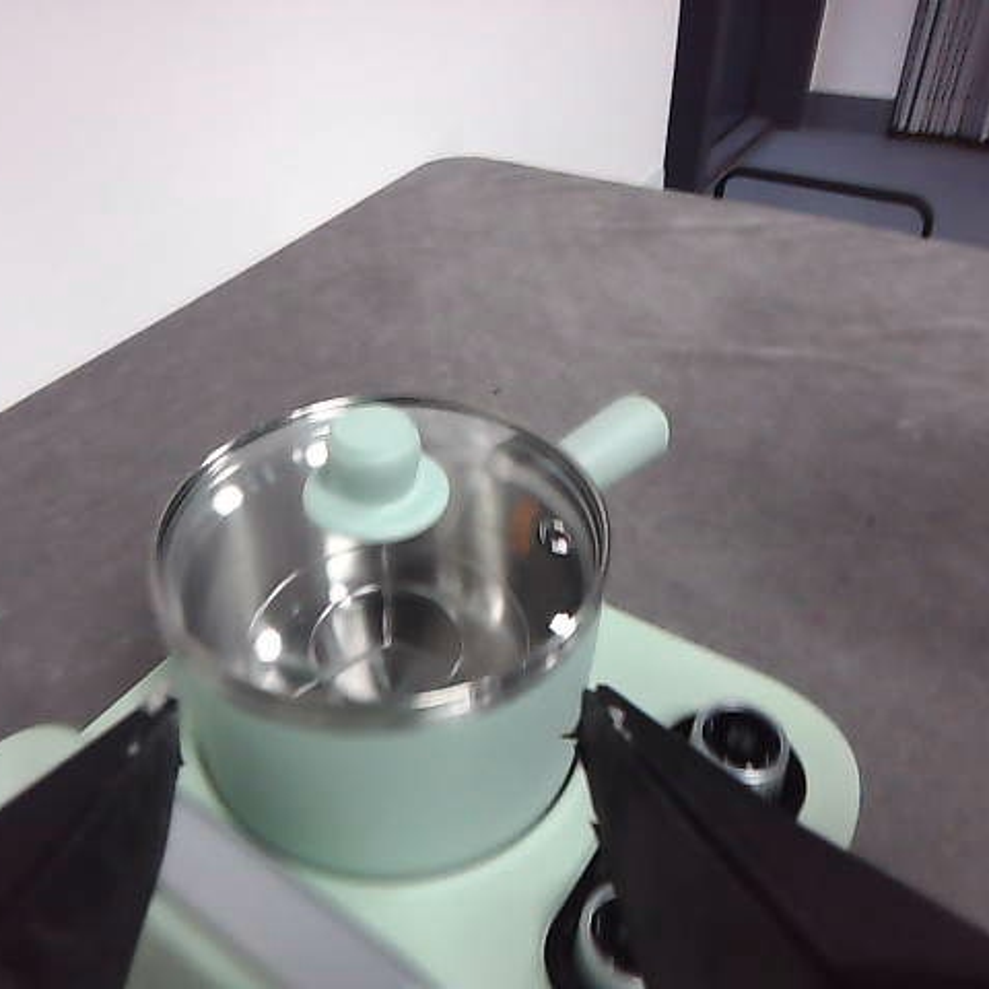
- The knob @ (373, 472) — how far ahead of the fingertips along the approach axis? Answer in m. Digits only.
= 0.174
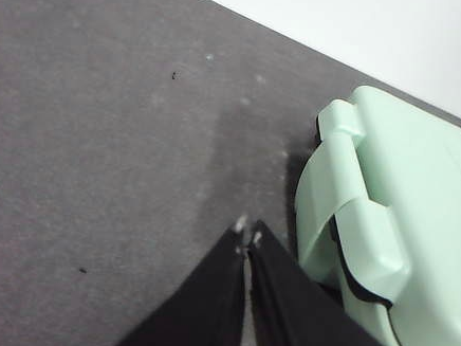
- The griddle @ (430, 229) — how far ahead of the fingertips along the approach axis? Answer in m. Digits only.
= 0.118
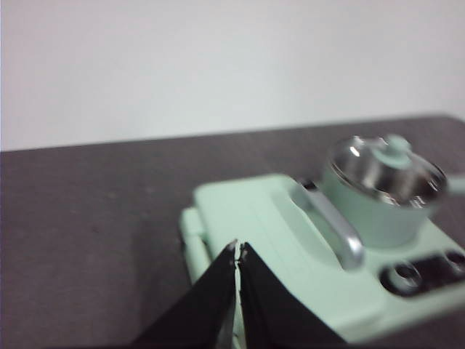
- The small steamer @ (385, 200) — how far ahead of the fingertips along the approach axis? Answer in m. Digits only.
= 0.264
